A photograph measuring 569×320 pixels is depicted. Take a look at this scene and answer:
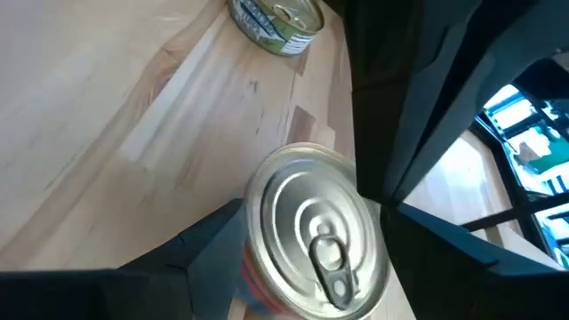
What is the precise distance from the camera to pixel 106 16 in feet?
0.565

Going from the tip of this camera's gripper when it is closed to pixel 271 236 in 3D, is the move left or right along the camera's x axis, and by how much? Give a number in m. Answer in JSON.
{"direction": "left", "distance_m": 0.018}

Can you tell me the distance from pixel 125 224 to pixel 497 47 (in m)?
0.150

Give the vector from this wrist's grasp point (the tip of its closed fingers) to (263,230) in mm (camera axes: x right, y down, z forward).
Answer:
(-21, 9, 6)

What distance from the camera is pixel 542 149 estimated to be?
3.455 meters

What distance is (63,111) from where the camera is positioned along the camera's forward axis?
0.438 ft

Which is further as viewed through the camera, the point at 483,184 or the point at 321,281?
the point at 483,184

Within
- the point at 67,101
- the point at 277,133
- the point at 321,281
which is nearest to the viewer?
the point at 321,281

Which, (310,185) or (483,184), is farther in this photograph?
(483,184)

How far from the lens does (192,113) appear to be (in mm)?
177

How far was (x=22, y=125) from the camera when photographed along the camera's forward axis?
12.1 cm

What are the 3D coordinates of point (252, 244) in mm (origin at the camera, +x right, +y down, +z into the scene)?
(-15, 32, 111)

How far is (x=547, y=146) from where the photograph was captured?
3417mm

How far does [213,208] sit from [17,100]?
0.324 feet

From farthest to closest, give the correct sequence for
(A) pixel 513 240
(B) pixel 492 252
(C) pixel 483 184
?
(C) pixel 483 184 > (A) pixel 513 240 > (B) pixel 492 252

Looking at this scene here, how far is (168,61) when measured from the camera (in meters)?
0.184

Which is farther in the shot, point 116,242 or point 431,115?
point 116,242

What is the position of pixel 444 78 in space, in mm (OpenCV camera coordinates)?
(42, -22, 78)

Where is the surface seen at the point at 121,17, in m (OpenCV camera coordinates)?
(-0.106, -0.090, 0.179)

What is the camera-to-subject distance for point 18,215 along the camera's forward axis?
108 mm

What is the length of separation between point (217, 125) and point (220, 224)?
11.3 cm

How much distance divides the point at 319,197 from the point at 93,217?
0.321 feet

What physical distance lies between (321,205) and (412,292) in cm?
5.7

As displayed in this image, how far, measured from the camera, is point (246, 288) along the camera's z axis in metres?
0.145

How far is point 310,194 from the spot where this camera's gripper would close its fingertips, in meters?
0.024

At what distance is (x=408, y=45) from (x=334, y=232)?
85mm

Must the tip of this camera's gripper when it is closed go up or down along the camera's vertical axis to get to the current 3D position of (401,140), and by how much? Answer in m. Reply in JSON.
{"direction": "up", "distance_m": 0.024}
